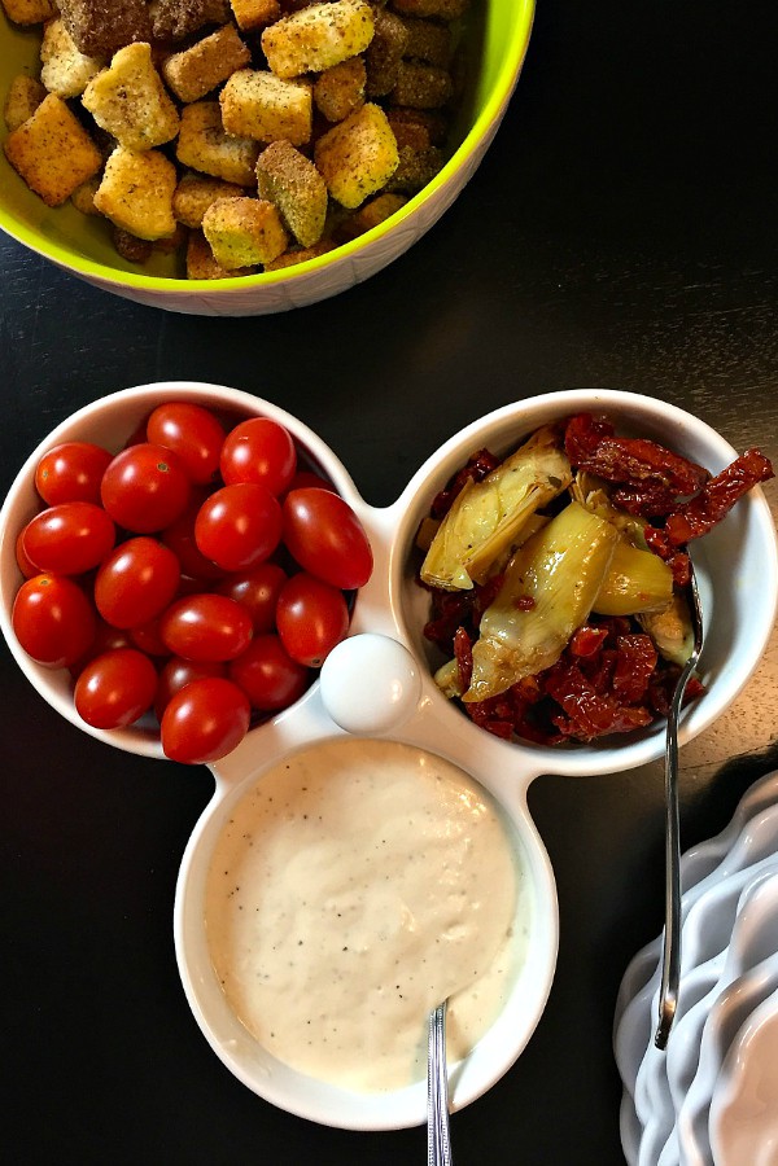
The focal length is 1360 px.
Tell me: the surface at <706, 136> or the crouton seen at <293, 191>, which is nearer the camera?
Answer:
the crouton seen at <293, 191>
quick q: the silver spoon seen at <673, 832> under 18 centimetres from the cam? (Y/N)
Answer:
N
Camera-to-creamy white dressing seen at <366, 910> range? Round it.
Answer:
38 centimetres
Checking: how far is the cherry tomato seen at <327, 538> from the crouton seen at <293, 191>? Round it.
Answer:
9 centimetres
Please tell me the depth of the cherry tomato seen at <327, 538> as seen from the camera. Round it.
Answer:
36 centimetres
